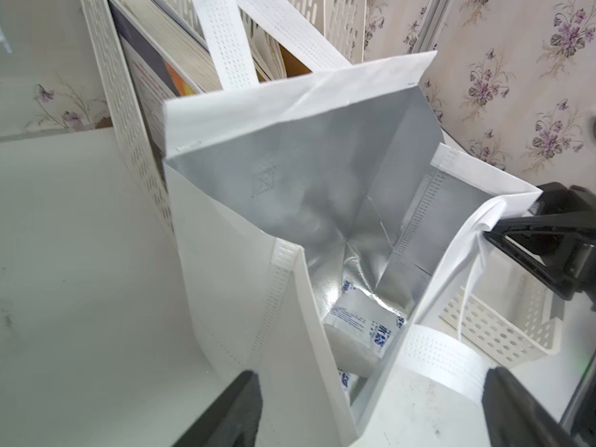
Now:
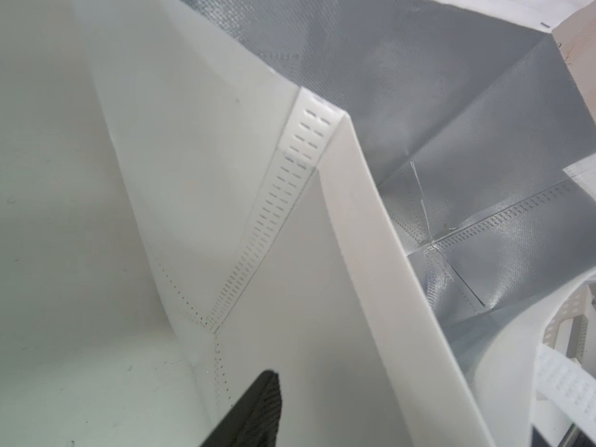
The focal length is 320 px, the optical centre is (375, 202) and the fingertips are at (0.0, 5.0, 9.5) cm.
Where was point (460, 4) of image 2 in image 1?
[356, 101]
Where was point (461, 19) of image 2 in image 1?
[361, 106]
